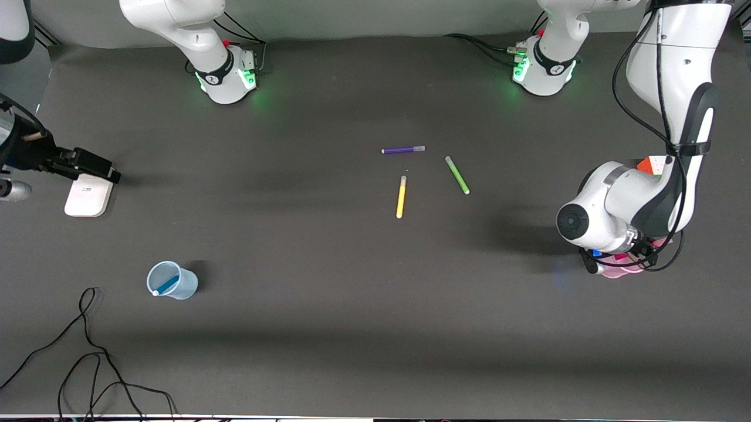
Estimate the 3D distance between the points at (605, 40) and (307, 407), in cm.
146.5
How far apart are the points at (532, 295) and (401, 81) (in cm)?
77.4
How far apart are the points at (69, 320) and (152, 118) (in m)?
0.65
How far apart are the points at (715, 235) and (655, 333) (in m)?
0.33
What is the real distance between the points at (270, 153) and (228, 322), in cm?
51.1
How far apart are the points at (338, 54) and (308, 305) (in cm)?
84.1
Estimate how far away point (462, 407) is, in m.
0.93
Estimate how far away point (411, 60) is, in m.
1.29
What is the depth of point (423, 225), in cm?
109.3
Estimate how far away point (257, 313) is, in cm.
102.6
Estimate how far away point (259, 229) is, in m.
1.11
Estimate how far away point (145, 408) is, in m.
0.96
